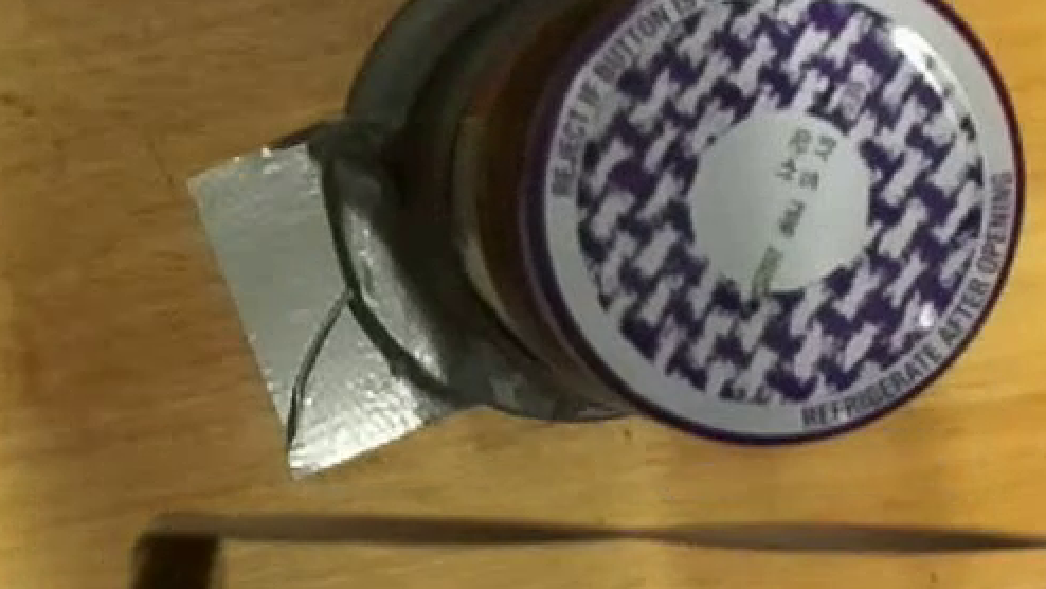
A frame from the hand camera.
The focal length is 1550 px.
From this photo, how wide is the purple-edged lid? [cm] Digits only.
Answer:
6.6
